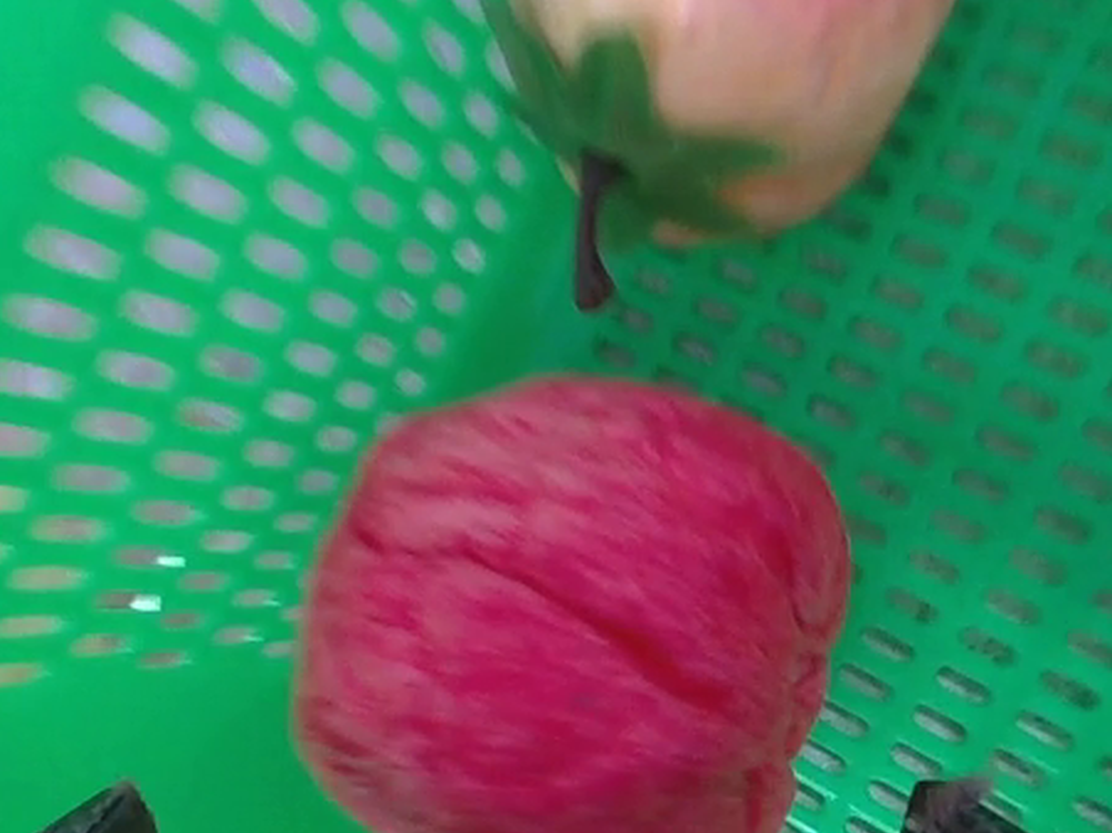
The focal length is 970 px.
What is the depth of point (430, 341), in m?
0.15
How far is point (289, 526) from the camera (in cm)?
14.6
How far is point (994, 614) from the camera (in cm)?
13.7
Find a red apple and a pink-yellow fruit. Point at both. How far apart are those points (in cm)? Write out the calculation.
Red apple: at (570, 646), depth: about 10.3 cm
Pink-yellow fruit: at (755, 30), depth: about 9.4 cm
Gap in the image plane: about 6.4 cm
Depth gap = 10.3 - 9.4 = 0.9 cm
Distance = sqrt(gap in the image plane^2 + depth gap^2) = sqrt(6.4^2 + 0.9^2) = 6.5 cm
